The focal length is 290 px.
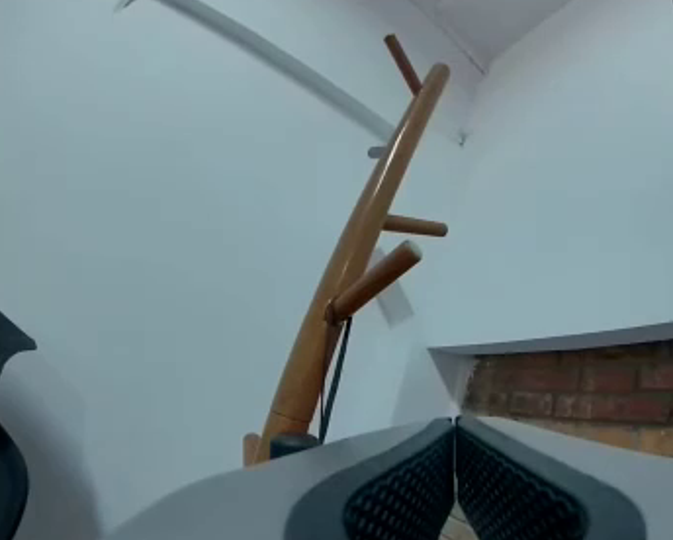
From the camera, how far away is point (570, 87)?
65.6 cm

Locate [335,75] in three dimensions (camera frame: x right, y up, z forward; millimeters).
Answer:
(-42, 686, 977)

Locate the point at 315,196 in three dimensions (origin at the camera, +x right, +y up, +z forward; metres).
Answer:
(-0.066, 0.219, 0.907)

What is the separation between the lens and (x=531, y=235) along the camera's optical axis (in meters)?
0.575

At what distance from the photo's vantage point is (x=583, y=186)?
479 millimetres

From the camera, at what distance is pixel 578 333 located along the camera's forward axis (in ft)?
1.215

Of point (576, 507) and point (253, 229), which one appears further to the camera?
point (253, 229)

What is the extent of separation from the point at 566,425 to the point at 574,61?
1.172 metres

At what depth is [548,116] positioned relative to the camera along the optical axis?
69.5cm

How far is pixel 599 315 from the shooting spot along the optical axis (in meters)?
0.345

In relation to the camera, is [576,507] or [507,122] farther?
[507,122]

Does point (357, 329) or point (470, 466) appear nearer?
point (470, 466)

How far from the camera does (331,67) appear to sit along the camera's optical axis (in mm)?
980

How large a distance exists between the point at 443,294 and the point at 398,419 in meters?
0.367

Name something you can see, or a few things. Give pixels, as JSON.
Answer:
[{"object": "thin dark strap", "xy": [341, 357]}]

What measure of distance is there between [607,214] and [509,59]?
135.2cm

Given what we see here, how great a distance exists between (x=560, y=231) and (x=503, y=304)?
0.206 m

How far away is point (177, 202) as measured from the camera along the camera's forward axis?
767 millimetres
